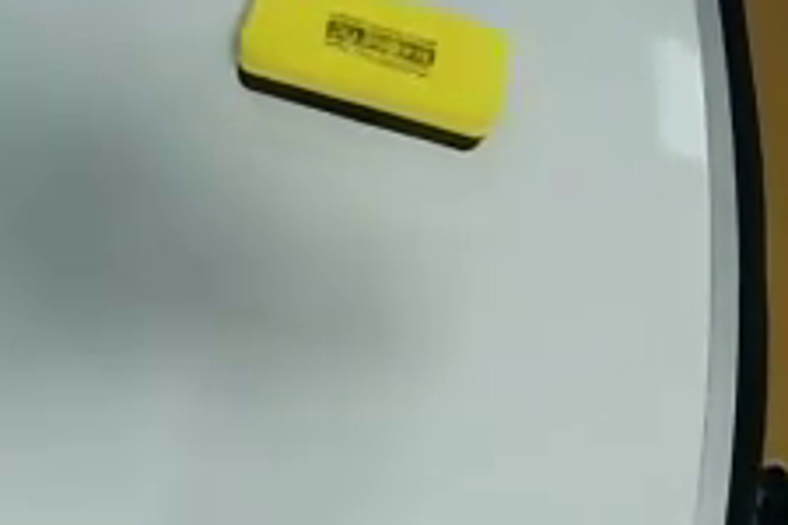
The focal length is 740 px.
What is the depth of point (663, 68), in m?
0.36
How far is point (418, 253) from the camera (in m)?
0.29
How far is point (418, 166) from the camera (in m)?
0.31
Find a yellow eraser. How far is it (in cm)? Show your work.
Location: (344, 50)
Edge pixels: (248, 19), (502, 96)
Span in the image = sqrt((502 - 248)^2 + (96 - 19)^2) = 265 px
Actual span: about 10.9 cm
Depth = focal length * actual span / span in the image = 740 * 10.9 / 265 = 30.4 cm
